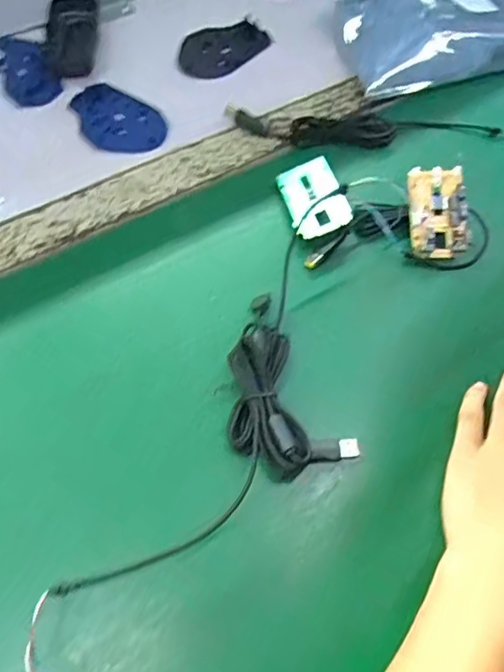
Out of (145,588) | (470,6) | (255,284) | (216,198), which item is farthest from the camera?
(470,6)

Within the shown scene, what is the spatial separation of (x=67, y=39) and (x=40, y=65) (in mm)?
52

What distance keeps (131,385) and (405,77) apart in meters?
0.411

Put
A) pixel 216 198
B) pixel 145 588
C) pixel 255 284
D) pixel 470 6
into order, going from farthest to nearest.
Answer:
pixel 470 6 > pixel 216 198 > pixel 255 284 > pixel 145 588

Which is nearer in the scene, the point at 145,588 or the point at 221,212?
the point at 145,588

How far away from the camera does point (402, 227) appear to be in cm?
45.0

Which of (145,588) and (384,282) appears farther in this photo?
(384,282)

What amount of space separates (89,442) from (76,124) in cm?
31.9

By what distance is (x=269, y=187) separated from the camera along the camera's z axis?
1.580 feet

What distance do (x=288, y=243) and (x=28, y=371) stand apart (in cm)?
24.4

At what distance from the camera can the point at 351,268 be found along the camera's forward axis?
43.9 centimetres

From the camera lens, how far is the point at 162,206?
0.455 meters

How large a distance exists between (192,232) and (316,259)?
0.108 metres

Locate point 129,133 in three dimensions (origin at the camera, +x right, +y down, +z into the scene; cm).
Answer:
(-12.1, -20.1, 51.4)

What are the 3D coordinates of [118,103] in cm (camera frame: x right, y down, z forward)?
(-13.8, -24.1, 53.5)

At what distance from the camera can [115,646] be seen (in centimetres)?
31.6

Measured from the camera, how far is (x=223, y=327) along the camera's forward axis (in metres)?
0.427

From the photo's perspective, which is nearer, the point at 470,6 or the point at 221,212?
the point at 221,212

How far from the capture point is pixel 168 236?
0.431 meters

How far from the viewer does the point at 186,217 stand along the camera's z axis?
17.74 inches

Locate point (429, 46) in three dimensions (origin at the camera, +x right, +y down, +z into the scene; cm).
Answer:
(18.5, -30.2, 53.9)

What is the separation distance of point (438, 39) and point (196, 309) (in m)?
0.393

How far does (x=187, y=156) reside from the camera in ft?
1.631
